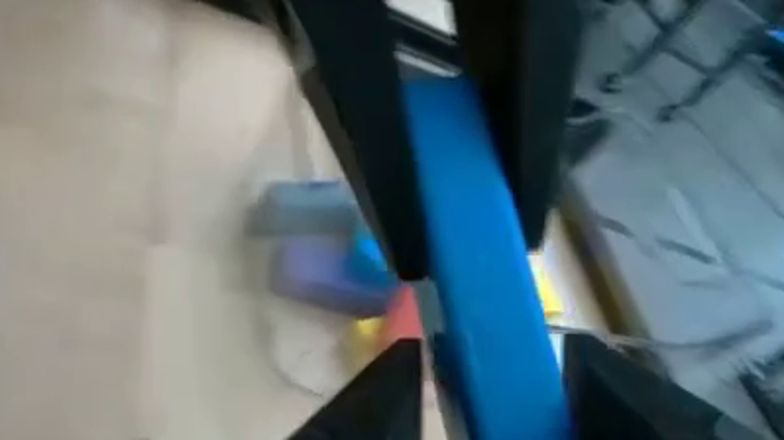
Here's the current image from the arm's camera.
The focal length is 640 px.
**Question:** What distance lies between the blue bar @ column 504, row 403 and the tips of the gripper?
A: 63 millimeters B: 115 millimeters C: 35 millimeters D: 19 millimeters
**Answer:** D

